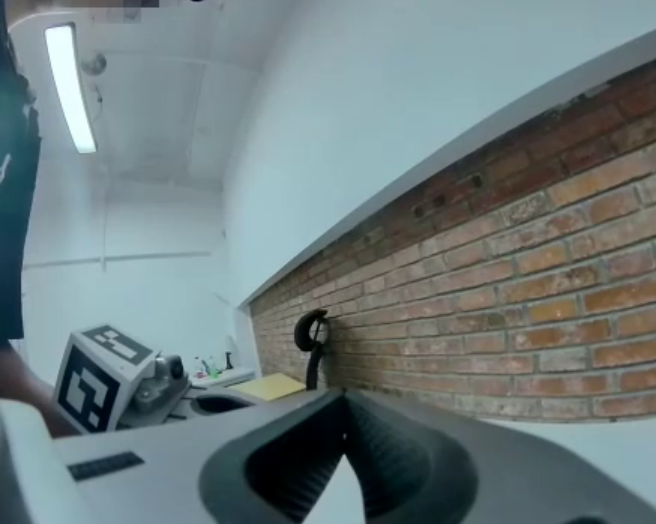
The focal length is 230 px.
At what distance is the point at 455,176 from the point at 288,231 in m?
0.760

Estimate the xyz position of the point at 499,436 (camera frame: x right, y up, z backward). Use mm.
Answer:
(54, -56, -49)

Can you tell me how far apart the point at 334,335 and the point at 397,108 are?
0.910 m

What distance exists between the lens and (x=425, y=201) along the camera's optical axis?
0.614 m

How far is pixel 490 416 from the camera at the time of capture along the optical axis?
0.420 metres

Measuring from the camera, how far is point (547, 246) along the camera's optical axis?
0.348 metres

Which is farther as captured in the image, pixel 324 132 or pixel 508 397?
pixel 324 132

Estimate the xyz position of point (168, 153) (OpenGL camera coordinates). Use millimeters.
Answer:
(-1675, 1133, -2079)

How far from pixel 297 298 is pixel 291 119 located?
95.8 cm

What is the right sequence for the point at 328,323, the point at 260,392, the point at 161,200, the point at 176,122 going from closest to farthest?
the point at 328,323 → the point at 260,392 → the point at 176,122 → the point at 161,200

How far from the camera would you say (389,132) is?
0.549 metres

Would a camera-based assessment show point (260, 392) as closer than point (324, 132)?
No

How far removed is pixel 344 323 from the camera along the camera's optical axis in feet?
3.109

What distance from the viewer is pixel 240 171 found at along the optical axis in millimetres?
1887

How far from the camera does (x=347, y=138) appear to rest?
2.280ft

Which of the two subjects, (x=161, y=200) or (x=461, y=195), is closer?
(x=461, y=195)

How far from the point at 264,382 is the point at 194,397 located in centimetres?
148.2

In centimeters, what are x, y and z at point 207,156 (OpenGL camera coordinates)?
(-131.3, 113.8, -227.9)

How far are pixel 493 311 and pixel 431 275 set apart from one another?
198 mm

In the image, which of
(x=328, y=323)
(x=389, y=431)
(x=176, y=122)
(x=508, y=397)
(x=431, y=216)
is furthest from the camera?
(x=176, y=122)

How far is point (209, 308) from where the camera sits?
2216 mm

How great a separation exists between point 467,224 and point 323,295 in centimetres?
73.4

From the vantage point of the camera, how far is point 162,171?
7.478 ft
